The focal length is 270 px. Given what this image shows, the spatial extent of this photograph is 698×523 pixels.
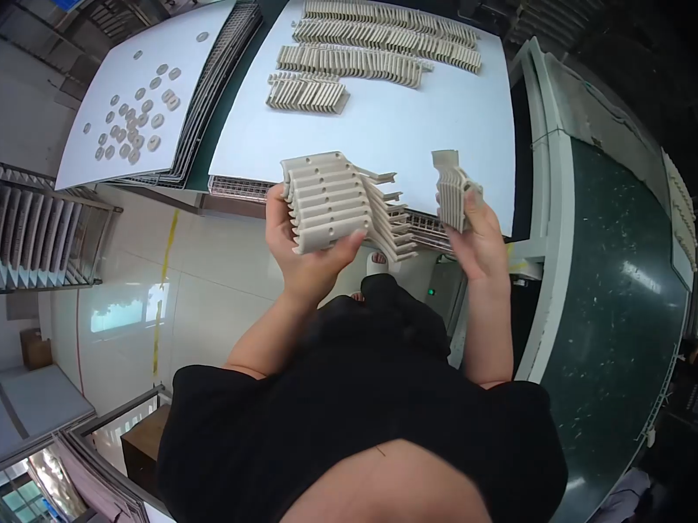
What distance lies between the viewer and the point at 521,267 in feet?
2.082

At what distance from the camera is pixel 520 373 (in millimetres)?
496

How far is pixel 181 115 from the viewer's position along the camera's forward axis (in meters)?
0.423

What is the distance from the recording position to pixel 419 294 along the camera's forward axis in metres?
1.352

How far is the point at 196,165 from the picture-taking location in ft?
1.756

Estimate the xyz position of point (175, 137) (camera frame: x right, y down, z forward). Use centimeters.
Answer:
(-35.1, -26.0, 42.4)

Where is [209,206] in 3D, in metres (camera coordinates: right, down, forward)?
(-0.831, -0.340, 1.435)

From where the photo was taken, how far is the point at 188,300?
4.843 ft

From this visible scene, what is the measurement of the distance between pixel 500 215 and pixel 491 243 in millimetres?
211

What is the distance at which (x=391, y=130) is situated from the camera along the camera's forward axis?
0.449 meters

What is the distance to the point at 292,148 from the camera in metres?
0.448

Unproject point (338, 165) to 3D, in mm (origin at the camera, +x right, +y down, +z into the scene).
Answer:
(-8, -75, 201)

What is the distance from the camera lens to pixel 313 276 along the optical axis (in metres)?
0.223

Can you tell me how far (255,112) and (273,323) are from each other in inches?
16.45
